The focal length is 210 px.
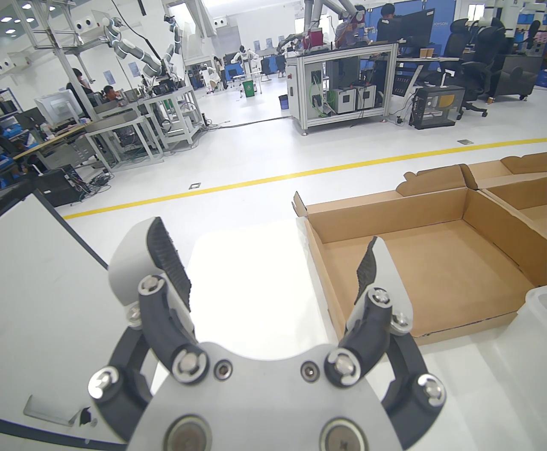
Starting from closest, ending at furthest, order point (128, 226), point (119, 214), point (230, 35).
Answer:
1. point (128, 226)
2. point (119, 214)
3. point (230, 35)

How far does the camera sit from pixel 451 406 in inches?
7.54

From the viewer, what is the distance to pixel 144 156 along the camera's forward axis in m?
3.47

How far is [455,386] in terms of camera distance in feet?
0.67

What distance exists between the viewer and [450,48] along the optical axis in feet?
9.06

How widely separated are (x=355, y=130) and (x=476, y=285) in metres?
2.92

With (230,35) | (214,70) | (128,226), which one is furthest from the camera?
(214,70)

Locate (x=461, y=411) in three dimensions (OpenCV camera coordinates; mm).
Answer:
(205, 193, 186)

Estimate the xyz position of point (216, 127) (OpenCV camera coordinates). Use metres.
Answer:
(-0.972, -1.954, 3.948)

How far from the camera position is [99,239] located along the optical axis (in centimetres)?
187.5

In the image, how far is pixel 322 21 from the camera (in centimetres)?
309.2

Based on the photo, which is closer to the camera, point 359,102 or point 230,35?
point 359,102

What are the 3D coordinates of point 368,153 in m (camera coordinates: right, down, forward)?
(1.113, -0.807, 2.183)

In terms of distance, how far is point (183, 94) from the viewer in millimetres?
3234

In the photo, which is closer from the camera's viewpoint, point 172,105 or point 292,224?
point 292,224

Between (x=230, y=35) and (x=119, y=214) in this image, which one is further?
(x=230, y=35)

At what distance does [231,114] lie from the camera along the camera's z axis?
4.51 m

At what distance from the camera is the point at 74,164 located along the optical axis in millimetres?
3029

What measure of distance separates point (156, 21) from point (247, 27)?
237.8cm

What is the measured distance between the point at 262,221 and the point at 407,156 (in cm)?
165.0

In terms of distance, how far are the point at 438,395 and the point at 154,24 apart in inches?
234.44

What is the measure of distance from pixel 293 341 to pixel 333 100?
3340 mm

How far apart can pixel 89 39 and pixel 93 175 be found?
2.20 metres
